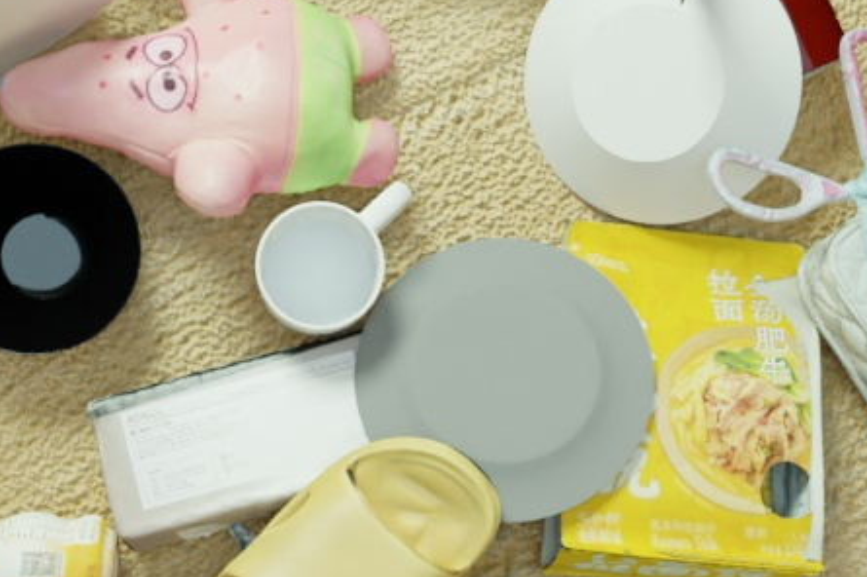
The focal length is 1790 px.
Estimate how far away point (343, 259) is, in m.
1.033
